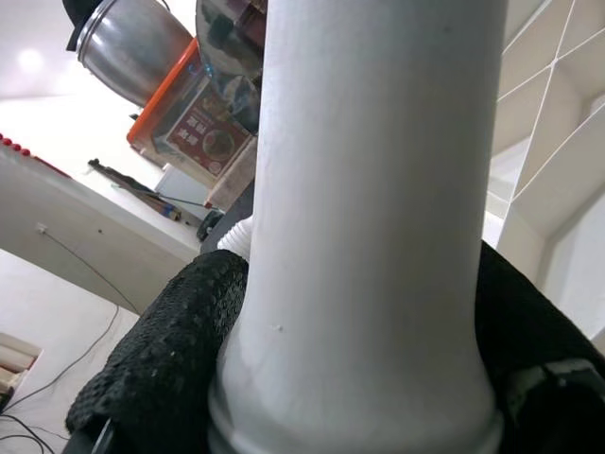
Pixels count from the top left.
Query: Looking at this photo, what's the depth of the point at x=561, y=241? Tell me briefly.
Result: About 191 millimeters from the camera.
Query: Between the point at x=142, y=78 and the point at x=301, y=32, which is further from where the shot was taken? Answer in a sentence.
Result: That's the point at x=142, y=78.
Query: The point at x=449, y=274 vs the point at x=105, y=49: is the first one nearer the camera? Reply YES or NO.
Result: YES.
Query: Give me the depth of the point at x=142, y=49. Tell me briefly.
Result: Approximately 1041 millimeters.
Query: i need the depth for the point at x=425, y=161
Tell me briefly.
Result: Approximately 56 millimeters.
